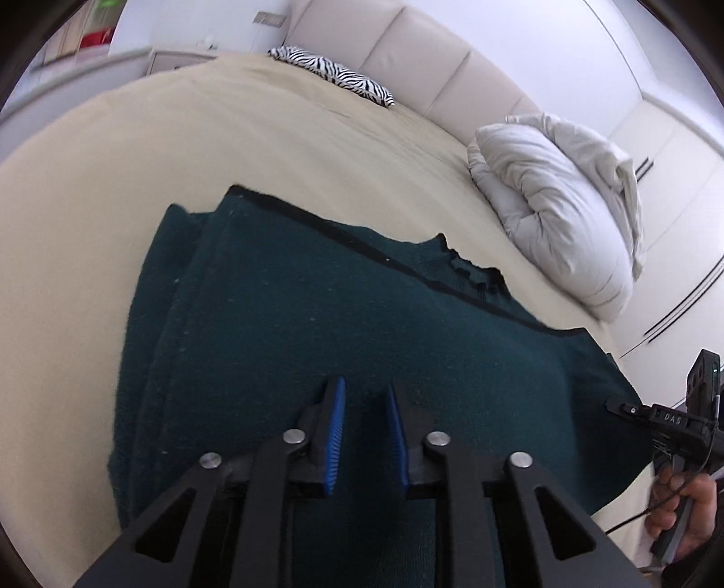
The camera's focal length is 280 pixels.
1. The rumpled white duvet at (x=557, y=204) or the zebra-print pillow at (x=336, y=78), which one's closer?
The rumpled white duvet.
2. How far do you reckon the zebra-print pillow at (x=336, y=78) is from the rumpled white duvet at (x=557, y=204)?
Approx. 93.6cm.
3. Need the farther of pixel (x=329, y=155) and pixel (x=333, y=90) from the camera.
Pixel (x=333, y=90).
